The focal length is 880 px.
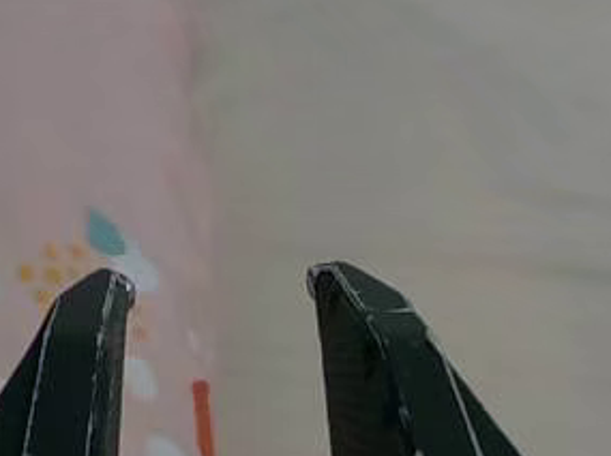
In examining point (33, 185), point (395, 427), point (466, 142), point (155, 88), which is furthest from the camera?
point (466, 142)

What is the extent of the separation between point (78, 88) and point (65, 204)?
8.8 centimetres

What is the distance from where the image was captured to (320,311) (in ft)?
0.374

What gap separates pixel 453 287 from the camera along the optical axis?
0.527 metres

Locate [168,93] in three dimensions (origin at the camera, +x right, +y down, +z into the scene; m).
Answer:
(-0.080, -0.078, 0.503)

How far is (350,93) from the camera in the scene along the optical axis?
63.0 centimetres

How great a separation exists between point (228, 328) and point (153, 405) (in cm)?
13.5

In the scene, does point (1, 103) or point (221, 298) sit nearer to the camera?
point (1, 103)

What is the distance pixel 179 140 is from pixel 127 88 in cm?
4.0

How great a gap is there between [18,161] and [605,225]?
14.33 inches

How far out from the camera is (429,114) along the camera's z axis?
2.056 feet

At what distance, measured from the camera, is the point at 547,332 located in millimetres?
515

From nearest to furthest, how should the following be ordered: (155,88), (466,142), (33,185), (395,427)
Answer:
(395,427), (33,185), (155,88), (466,142)

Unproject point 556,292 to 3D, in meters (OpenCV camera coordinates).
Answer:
(0.141, 0.036, 0.535)

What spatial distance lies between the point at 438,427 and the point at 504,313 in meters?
0.449

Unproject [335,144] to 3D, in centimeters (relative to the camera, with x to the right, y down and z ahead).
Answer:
(1.9, -5.6, 59.2)

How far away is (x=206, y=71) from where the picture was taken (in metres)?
0.628

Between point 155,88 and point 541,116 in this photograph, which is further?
point 541,116

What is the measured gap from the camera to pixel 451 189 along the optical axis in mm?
579

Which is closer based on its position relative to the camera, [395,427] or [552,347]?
[395,427]

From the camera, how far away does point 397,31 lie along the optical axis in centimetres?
69.9

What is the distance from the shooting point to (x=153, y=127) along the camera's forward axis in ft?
1.534

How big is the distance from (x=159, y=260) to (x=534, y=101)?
0.354 m
